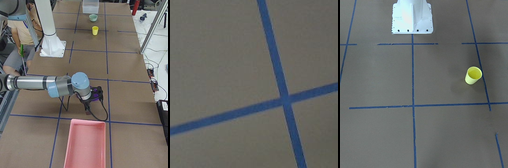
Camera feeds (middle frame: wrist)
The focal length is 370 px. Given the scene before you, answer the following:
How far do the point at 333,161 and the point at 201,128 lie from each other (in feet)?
0.496

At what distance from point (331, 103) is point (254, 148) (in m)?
0.098

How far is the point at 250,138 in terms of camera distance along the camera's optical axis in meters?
0.405

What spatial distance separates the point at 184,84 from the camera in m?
0.432

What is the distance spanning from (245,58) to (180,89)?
0.081 meters

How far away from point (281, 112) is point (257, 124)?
0.030m

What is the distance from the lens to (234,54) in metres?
0.428

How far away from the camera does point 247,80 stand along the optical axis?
41.9cm

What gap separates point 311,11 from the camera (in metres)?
0.422

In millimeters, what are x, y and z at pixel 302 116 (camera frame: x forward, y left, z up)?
(400, -53, -35)

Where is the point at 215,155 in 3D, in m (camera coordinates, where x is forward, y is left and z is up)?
(0.409, 0.042, -0.078)

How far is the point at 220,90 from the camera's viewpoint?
423 millimetres

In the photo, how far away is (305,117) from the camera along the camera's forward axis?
0.399 m

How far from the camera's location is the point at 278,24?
0.426 meters

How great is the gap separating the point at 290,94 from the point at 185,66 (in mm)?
124

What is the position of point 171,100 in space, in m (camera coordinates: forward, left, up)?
(0.431, 0.092, -0.019)

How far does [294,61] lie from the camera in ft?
1.359

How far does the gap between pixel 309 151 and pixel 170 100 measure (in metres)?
0.167
